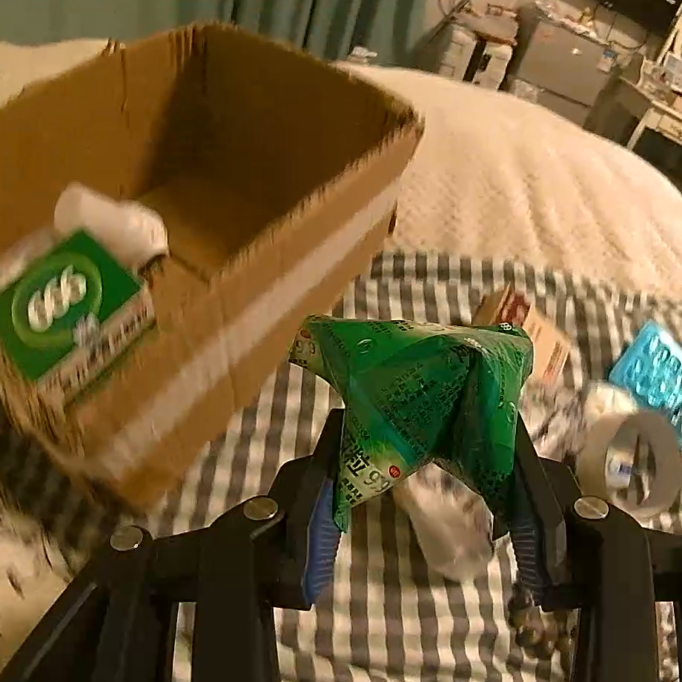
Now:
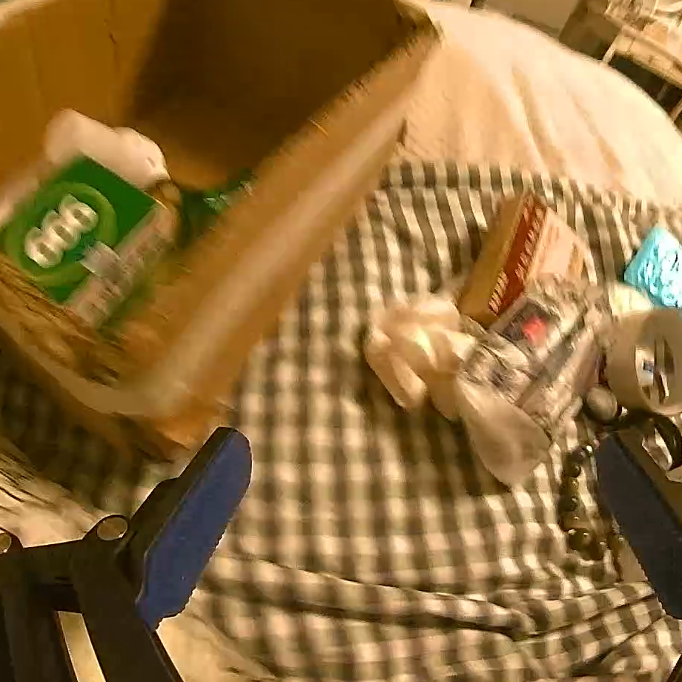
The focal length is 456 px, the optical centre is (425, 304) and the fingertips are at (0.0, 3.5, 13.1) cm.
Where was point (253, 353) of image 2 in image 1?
[228, 430]
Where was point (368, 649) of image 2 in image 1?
out of view
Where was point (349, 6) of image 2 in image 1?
[342, 95]
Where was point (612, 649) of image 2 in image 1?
out of view
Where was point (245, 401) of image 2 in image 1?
[215, 474]
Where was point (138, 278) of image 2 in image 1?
[120, 350]
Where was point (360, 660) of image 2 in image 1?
out of view
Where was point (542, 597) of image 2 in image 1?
out of view
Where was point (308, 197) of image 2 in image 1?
[284, 285]
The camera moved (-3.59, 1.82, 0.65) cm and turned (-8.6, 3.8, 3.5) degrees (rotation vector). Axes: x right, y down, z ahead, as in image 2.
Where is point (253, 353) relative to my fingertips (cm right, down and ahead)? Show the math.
In image 1: (228, 430)
Lens distortion: too large to triangulate
Depth by eye ≈ 24.9 cm
Right of the camera ≈ -9.9 cm
Down from the camera ≈ 2.8 cm
Offset = (right, down, depth) - fingertips = (-9.9, 2.8, 24.9) - (0.0, 3.5, 13.1) = (-9.9, -0.7, 11.8) cm
Is that point where the fingertips would close? no
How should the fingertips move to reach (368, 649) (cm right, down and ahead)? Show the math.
In image 1: out of view, so can't triangulate
Depth by eye ≈ 16.7 cm
Right of the camera ≈ -2.7 cm
Down from the camera ≈ 16.0 cm
Offset = (right, down, depth) - fingertips = (-2.7, 16.0, 16.7) - (0.0, 3.5, 13.1) = (-2.7, 12.5, 3.6) cm
Is that point where the fingertips would close? no
